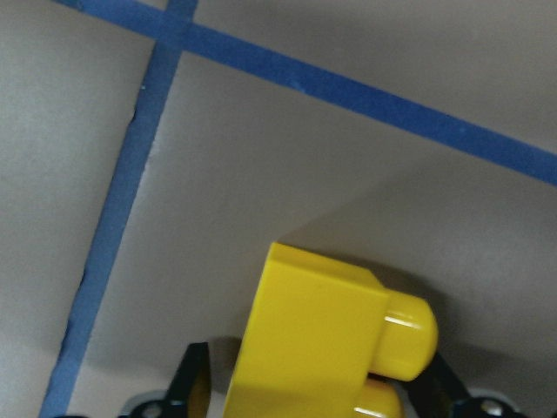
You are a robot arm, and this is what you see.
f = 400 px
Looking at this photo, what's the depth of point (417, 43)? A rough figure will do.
145 millimeters.
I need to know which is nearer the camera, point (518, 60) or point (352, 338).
Point (352, 338).
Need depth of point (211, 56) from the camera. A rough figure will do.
147 millimeters.
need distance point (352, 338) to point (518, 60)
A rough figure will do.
114 millimeters.
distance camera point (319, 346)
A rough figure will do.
124 millimeters.
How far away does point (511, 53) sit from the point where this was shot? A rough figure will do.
144 millimeters.
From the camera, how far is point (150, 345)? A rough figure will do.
157 millimeters.
